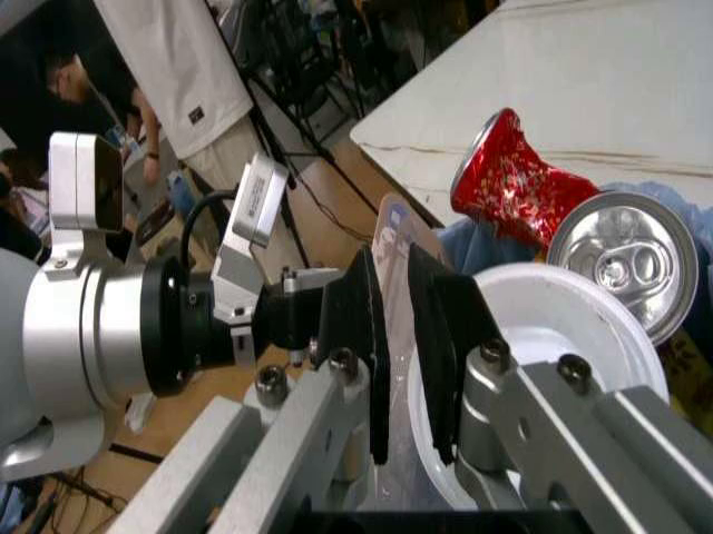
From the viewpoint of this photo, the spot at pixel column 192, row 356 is 20.7 centimetres away.
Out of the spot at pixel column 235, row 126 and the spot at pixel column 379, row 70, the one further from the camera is the spot at pixel column 379, row 70.
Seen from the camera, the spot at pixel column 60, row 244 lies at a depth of 19.6 centimetres.
